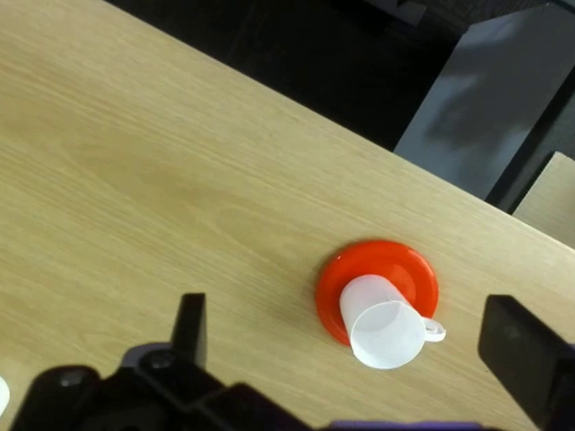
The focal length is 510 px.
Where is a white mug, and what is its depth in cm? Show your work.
Location: (389, 330)
Edges: (342, 293), (415, 355)
Size in pixels = sqrt((415 - 342)**2 + (355 - 293)**2) = 96 px
Physical size ~ 9.7 cm
Distance from the camera = focal length * physical size / size in pixels = 510 * 9.7 / 96 = 51.5 cm
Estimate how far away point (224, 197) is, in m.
0.534
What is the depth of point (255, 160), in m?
0.522
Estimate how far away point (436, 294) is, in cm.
55.9
